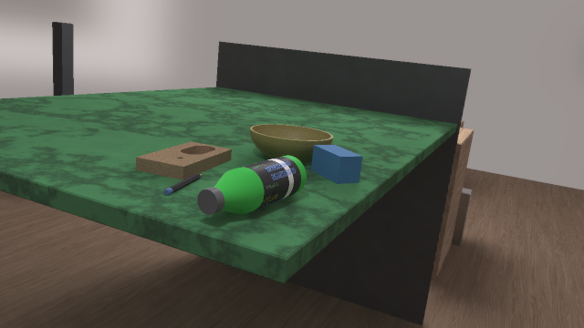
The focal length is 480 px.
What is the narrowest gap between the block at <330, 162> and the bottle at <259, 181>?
110 mm

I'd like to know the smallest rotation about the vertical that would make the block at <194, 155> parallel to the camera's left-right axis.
70 deg

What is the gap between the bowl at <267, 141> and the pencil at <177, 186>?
157 mm

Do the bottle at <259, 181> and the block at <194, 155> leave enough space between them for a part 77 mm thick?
yep

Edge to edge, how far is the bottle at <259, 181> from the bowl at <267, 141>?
139 mm

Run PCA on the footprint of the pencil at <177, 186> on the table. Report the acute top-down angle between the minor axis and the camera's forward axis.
75 deg

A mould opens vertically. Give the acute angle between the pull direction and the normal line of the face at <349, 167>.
90 deg

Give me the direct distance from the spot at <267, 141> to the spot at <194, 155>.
137 mm

